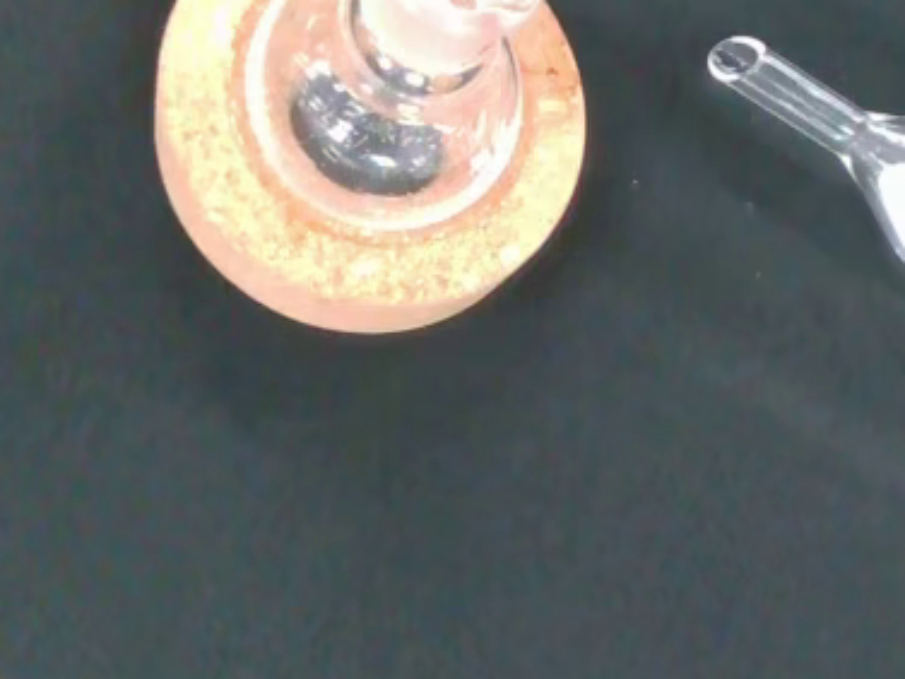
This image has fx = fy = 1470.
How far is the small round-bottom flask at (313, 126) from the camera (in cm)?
27.4
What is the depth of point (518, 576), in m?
0.300
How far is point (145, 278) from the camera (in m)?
0.282
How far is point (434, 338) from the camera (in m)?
0.300
